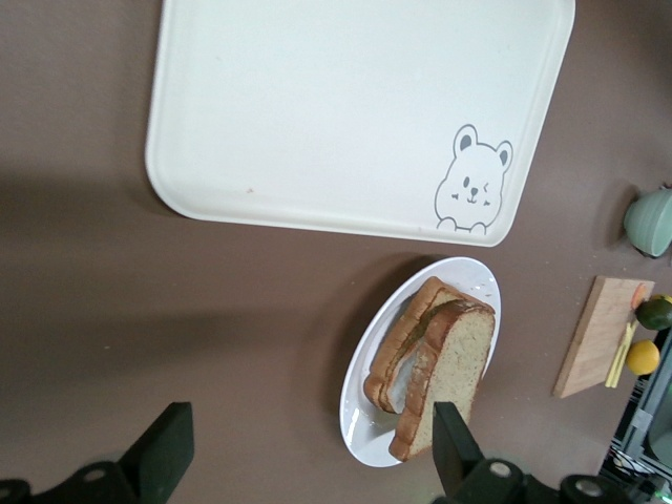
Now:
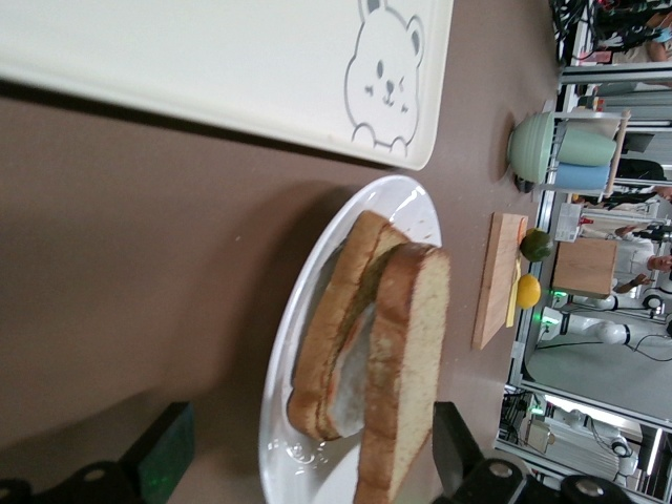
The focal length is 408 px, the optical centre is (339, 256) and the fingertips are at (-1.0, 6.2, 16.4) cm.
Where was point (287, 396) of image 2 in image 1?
[365, 376]
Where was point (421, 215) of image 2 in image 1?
[482, 280]
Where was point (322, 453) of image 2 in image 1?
[382, 418]
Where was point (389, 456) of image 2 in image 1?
[414, 425]
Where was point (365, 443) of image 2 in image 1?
[403, 415]
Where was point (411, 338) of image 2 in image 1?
[442, 360]
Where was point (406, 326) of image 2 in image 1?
[440, 352]
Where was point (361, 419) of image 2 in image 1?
[404, 400]
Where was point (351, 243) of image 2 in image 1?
[419, 294]
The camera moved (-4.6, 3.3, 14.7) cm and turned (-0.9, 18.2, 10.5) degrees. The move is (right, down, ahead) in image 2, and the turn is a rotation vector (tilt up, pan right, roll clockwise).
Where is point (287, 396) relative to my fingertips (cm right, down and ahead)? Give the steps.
Match in image 1: (365, 376)
Lens distortion: small
With the camera's turn undone = (365, 376) rotated by (0.9, -18.2, -10.5) degrees = (256, 377)
Parallax in x = 256 - 287 = -31 px
Pixels from centre = 256 - 339 = -83 px
Depth = (focal length * move right - pixels from centre * move ahead) / parallax = (408 * (-4.6) - (-83) * 14.7) / (-31) = (-1876.8 - (-1220.1)) / (-31) = -656.7 / (-31) = 21.2 cm
Right of the camera = (x - centre x) * depth / focal length = (287 - 339) * 21.2 / 408 = -2.7 cm
Down from the camera = (y - centre y) * depth / focal length = (396 - 256) * 21.2 / 408 = 7.3 cm
From the fingertips = (right, down, depth) - fingertips = (-2.7, 7.3, 21.2) - (-1.0, 6.2, 16.4) = (-1.7, 1.1, 4.8) cm
Would closing now pinch that exact spot? no
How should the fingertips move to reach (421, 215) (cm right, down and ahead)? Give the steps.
Match in image 1: (482, 280)
Lens distortion: small
With the camera's turn undone = (482, 280) rotated by (0.9, -18.2, -10.5) degrees = (349, 259)
Parallax in x = 349 - 421 = -72 px
Pixels from centre = 349 - 339 = 10 px
Depth = (focal length * move right - pixels from centre * move ahead) / parallax = (408 * (-4.6) - 10 * 14.7) / (-72) = (-1876.8 - 147) / (-72) = -2023.8 / (-72) = 28.1 cm
Right of the camera = (x - centre x) * depth / focal length = (421 - 339) * 28.1 / 408 = 5.6 cm
Down from the camera = (y - centre y) * depth / focal length = (215 - 256) * 28.1 / 408 = -2.8 cm
From the fingertips = (right, down, depth) - fingertips = (5.6, -2.8, 28.1) - (-1.0, 6.2, 16.4) = (6.6, -9.0, 11.7) cm
Would closing now pinch that exact spot? no
